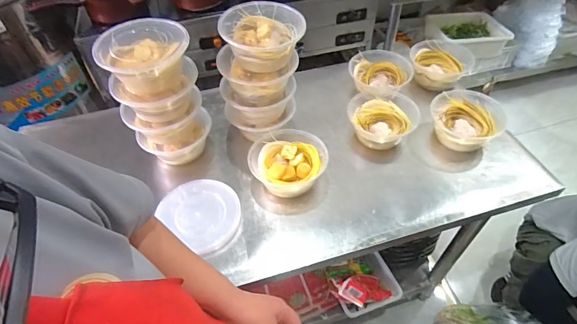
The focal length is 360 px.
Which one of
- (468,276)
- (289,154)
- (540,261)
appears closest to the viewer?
(289,154)

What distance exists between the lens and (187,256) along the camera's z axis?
476mm

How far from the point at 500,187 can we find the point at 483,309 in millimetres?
731

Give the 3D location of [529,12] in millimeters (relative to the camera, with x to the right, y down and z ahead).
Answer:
(1367, -850, 2057)

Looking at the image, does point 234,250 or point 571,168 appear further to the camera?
point 571,168

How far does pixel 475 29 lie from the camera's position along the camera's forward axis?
2.208 m

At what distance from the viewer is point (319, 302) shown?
1.238 metres

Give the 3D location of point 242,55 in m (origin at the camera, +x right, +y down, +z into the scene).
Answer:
(-0.091, -0.210, 0.713)

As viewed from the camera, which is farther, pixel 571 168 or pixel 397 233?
pixel 571 168

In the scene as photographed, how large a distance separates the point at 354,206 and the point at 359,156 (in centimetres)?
16.1

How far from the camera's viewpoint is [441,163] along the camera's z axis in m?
0.873

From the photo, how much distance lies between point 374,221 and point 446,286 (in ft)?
3.505

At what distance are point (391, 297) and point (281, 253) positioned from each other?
704 millimetres

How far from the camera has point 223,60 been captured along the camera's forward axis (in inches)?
30.62

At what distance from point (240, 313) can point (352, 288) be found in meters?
0.765

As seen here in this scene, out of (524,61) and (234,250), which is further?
(524,61)

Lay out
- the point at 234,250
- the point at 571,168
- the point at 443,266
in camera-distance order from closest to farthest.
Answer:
the point at 234,250
the point at 443,266
the point at 571,168

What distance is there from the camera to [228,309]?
477mm

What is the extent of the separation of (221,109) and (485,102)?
0.689 metres

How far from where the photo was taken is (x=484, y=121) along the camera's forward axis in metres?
0.908

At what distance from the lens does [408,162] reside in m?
0.872

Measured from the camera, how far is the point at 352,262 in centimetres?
127.8

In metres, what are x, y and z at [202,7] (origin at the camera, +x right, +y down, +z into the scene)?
(-0.345, -0.617, 1.448)
